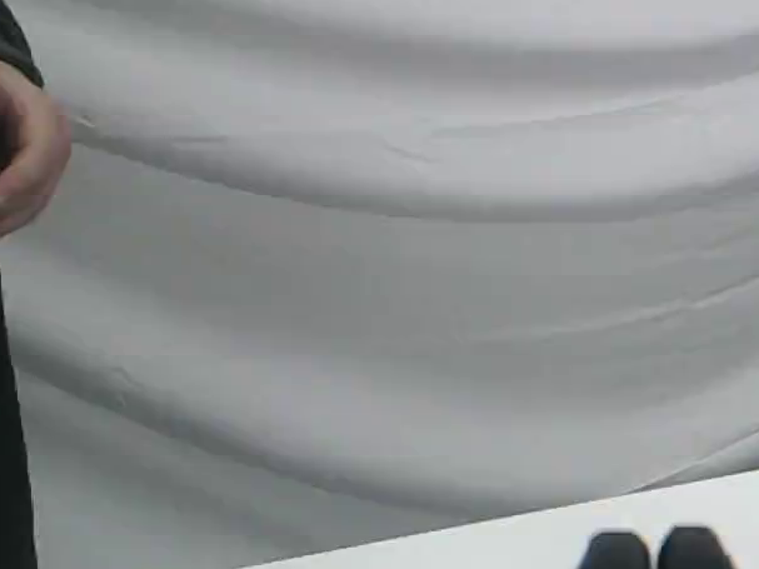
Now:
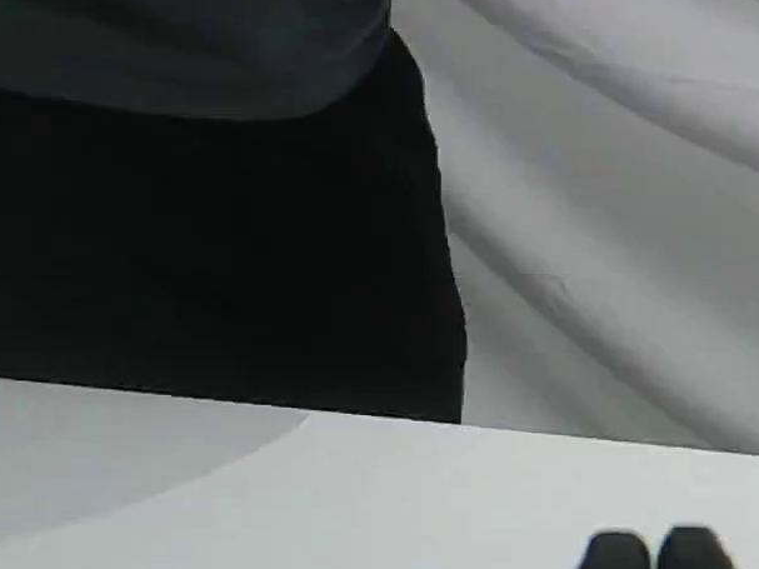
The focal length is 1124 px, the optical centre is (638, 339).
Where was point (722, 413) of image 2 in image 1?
[338, 455]
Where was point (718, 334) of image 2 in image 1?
[312, 380]
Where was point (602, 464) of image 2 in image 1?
out of view
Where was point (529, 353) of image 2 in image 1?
[109, 448]
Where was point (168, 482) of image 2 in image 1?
out of view
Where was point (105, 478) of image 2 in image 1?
out of view
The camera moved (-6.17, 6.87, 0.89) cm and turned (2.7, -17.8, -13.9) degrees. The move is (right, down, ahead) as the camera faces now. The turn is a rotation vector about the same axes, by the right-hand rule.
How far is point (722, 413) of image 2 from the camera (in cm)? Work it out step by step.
Same point in image 1: (338, 455)
Lens distortion: small
Corrected for the turn = (338, 455) rotated by (-2.7, 17.8, 13.9) degrees = (666, 472)
Parallax in y = 472 − 413 = 59 px
Pixels from centre = 472 − 339 = 133 px
Depth = (focal length × move down − pixels from centre × move ahead) ÷ parallax = (1124 × 6.87 − 133 × 0.89) ÷ 59 = (7721.88 − 118.37) ÷ 59 = 7603.51 ÷ 59 = 128.9 cm
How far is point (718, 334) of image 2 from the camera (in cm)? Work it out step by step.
Same point in image 1: (312, 380)
Lens distortion: small
Corrected for the turn = (312, 380) rotated by (-2.7, 17.8, 13.9) degrees = (660, 395)
Parallax in y = 395 − 334 = 61 px
Pixels from centre = 395 − 339 = 56 px
Depth = (focal length × move down − pixels from centre × move ahead) ÷ parallax = (1124 × 6.87 − 56 × 0.89) ÷ 61 = (7721.88 − 49.84) ÷ 61 = 7672.04 ÷ 61 = 125.8 cm
